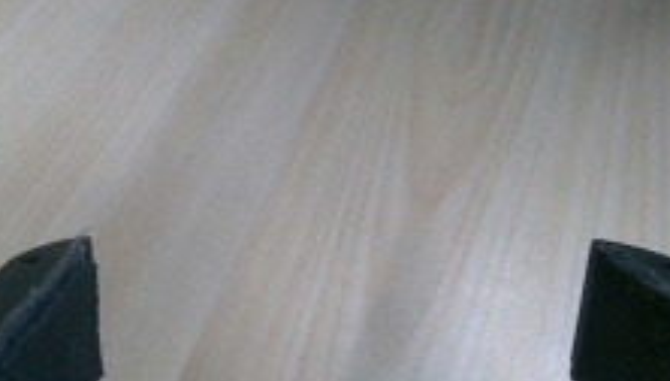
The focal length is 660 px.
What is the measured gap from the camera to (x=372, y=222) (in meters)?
0.160

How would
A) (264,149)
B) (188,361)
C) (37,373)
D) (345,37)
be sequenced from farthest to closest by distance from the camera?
(345,37), (264,149), (188,361), (37,373)

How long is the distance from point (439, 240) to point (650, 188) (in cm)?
6.6

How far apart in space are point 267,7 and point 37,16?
0.064 metres

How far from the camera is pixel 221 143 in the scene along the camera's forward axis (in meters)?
0.164

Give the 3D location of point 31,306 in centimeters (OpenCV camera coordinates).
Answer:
(-3.5, 1.4, 7.3)

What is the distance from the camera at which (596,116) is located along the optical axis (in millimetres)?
197

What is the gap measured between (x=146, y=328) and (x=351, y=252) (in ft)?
0.165

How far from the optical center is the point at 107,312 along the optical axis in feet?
0.438

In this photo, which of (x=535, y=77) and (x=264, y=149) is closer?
(x=264, y=149)

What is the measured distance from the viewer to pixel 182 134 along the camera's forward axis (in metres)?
0.163

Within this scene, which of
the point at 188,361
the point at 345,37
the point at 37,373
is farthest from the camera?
the point at 345,37

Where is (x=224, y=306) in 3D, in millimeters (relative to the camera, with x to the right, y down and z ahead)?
(-24, 25, 140)

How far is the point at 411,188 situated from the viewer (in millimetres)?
168

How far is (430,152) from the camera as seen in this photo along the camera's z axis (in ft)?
0.579

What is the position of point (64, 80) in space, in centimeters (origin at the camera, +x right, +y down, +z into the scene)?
(-6.9, -2.8, 16.5)

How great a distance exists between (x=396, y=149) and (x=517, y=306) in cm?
5.0

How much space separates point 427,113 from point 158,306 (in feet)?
0.298

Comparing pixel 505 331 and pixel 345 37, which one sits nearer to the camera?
pixel 505 331

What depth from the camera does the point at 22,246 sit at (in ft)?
0.451

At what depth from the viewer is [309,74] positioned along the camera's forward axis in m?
0.183

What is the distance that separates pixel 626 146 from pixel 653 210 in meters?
0.021

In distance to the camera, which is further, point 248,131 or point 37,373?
point 248,131
